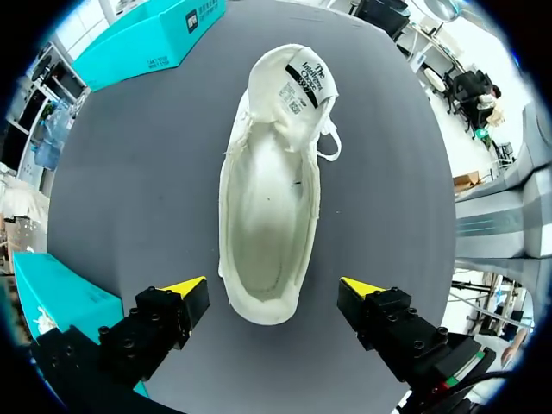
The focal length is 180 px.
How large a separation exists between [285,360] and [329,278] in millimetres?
142

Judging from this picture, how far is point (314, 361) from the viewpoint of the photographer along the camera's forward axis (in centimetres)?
20.1

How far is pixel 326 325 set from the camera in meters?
0.211

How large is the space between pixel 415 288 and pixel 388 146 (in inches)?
10.24

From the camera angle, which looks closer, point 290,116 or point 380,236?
point 290,116

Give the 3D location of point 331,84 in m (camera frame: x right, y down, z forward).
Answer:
(0.034, -0.075, 0.085)

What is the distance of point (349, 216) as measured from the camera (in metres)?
0.233

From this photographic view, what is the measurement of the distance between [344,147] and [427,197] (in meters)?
0.202

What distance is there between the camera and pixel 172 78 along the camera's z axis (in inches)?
9.23

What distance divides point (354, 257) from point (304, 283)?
0.250 feet

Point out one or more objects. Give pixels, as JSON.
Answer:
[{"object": "shoe", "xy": [268, 198]}]

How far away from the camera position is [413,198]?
0.828 ft

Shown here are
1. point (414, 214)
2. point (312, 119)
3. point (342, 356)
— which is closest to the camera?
point (312, 119)

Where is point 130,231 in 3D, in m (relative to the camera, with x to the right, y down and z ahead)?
(-0.203, 0.028, 0.197)

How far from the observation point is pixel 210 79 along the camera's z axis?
241mm

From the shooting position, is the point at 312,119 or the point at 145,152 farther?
the point at 145,152

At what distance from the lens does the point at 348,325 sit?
214 mm

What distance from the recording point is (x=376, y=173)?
248 mm
